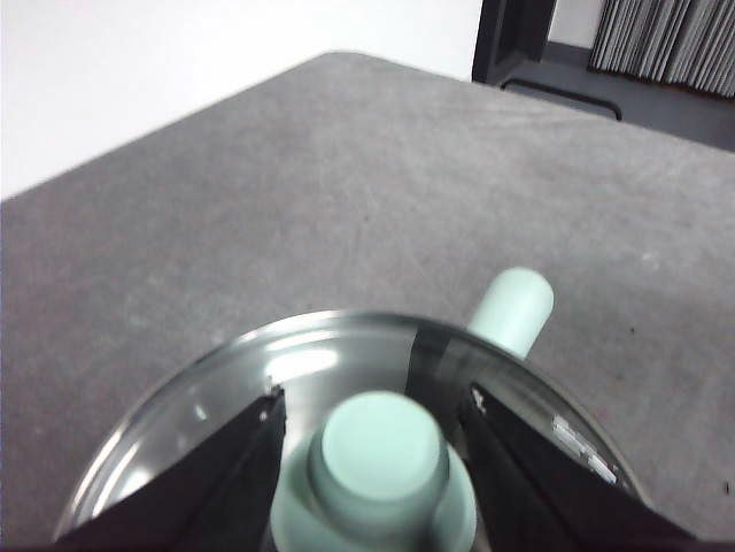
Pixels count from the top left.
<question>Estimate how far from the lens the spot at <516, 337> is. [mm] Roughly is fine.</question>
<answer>233</answer>
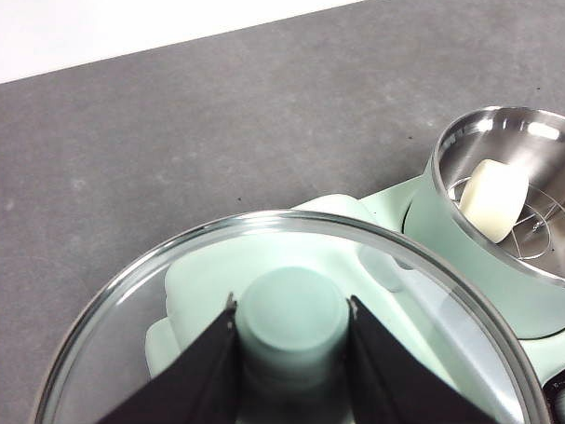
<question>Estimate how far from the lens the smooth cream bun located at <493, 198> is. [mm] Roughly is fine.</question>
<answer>293</answer>
